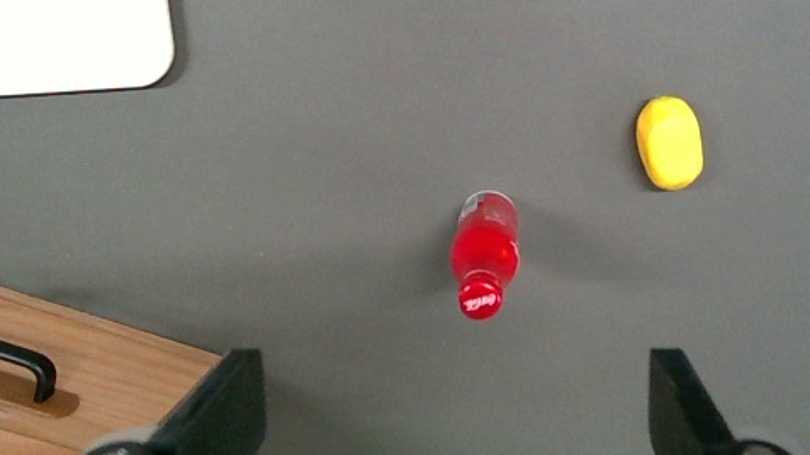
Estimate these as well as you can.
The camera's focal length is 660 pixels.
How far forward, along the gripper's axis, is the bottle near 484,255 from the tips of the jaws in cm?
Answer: 30.4 cm.
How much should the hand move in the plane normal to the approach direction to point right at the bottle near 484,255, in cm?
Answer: Right 0.4 cm; down 7.1 cm.
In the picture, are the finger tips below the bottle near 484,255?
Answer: Yes.
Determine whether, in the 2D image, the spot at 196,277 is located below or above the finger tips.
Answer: Above.
